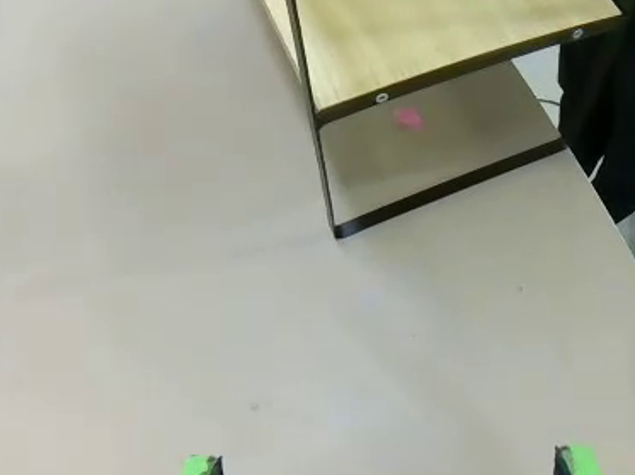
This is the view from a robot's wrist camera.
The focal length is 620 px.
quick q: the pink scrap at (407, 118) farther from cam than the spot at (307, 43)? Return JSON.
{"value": true}
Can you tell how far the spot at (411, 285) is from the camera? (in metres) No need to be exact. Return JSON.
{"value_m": 0.44}
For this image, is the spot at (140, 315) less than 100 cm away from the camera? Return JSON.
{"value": true}
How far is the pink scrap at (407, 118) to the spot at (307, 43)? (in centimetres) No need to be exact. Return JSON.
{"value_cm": 18}
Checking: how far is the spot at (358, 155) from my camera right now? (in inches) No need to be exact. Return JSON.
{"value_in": 19}
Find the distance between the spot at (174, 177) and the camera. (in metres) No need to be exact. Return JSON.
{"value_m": 0.50}
